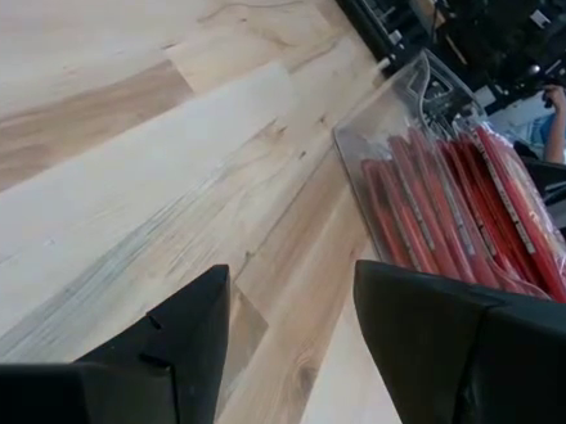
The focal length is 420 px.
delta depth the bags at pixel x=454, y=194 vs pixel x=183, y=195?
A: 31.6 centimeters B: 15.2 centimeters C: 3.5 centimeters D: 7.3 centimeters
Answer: B
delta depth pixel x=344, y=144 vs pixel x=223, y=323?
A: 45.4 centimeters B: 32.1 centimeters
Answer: B
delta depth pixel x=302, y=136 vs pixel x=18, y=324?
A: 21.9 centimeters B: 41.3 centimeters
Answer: A
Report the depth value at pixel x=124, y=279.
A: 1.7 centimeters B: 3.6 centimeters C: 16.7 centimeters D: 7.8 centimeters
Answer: C
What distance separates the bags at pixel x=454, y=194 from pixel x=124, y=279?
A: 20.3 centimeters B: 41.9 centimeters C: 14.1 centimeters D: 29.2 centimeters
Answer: D
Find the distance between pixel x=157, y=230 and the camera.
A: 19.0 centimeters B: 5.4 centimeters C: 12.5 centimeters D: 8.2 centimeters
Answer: A
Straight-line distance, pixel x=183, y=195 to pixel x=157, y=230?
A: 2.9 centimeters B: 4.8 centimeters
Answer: A
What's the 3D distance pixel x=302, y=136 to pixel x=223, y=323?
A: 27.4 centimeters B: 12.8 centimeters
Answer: A
